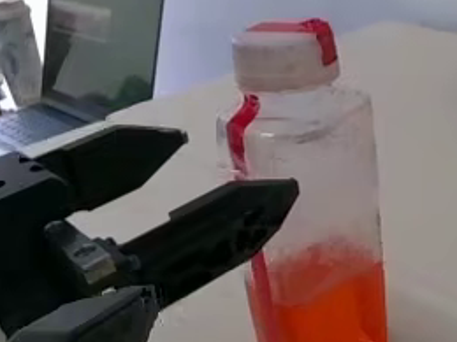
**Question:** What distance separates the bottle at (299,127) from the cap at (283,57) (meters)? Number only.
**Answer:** 0.027

